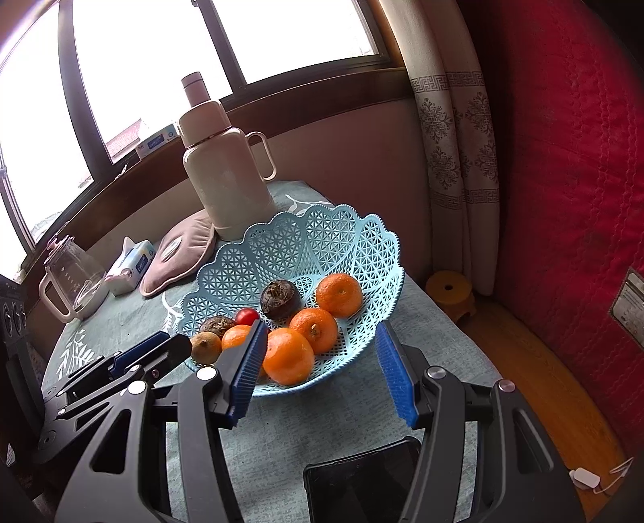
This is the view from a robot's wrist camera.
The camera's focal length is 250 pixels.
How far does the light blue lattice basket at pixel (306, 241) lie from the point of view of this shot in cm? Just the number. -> 29.3
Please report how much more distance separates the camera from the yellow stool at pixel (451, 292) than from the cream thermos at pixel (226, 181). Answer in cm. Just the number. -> 49.6
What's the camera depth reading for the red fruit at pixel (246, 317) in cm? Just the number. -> 22.9
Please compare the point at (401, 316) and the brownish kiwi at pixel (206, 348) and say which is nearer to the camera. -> brownish kiwi at pixel (206, 348)
